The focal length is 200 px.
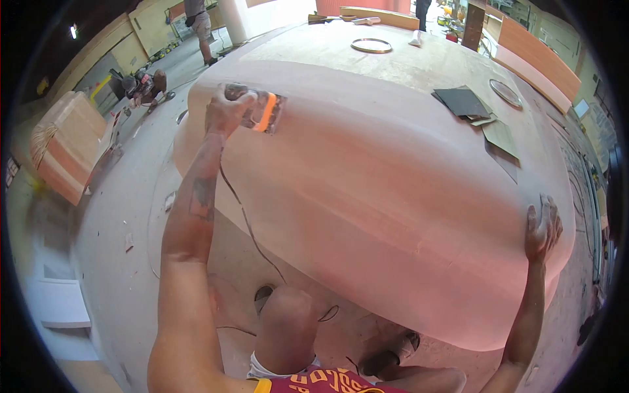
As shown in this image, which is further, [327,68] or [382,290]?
[327,68]

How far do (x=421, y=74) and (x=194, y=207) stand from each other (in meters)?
0.629

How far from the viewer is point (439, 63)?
477 millimetres

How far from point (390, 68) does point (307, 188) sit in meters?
0.418

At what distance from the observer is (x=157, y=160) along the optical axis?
1275mm

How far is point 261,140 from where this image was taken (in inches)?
20.30

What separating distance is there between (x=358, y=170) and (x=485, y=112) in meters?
0.384

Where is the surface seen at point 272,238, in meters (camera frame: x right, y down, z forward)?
(-0.124, 0.128, 0.554)

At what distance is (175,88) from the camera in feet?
6.437

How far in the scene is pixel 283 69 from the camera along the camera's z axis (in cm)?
51.5

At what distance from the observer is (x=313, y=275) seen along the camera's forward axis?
0.519 metres

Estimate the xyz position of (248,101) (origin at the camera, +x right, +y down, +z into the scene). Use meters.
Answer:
(-0.128, -0.176, 0.340)

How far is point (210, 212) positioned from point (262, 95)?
10.43 inches

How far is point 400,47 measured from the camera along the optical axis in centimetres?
54.6

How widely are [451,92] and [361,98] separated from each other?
0.260 meters

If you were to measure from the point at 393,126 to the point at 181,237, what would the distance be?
0.409 meters

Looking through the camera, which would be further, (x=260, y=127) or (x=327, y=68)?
(x=327, y=68)

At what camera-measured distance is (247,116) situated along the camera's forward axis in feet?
1.291

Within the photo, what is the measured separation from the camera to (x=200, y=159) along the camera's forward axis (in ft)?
0.964

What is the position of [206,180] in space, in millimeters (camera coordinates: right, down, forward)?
(-179, -22, 297)
